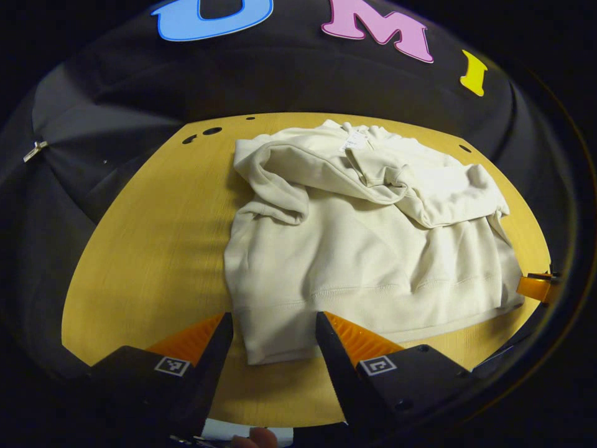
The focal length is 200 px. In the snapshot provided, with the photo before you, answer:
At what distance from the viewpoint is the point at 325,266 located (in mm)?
180

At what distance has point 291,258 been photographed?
193 millimetres

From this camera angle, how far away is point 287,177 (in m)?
0.225

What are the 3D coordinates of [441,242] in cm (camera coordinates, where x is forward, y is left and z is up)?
(19.5, -17.5, -2.3)

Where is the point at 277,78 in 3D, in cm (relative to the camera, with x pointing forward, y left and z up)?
(40.3, 4.0, 45.0)

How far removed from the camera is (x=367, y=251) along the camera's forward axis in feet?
0.616

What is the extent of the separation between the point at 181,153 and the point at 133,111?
32.5 centimetres

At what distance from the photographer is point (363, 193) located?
0.219 meters

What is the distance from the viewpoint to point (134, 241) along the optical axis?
0.690 feet

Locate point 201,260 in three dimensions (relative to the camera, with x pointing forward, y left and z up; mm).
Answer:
(197, 106, -46)

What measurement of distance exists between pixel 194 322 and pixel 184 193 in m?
0.223

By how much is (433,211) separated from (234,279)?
10.44 inches

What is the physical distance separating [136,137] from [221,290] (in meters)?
0.652

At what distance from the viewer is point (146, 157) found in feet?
1.632

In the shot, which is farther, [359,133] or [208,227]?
[359,133]

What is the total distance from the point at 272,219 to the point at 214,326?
0.473 feet

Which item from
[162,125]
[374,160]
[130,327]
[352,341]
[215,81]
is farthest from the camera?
[162,125]

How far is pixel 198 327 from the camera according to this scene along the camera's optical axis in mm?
100

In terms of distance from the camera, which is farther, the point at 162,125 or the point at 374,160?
the point at 162,125

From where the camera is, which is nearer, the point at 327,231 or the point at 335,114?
the point at 327,231

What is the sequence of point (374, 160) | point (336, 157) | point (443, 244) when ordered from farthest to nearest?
point (336, 157) > point (374, 160) > point (443, 244)

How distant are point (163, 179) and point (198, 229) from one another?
0.189 metres

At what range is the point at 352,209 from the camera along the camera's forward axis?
0.230 meters
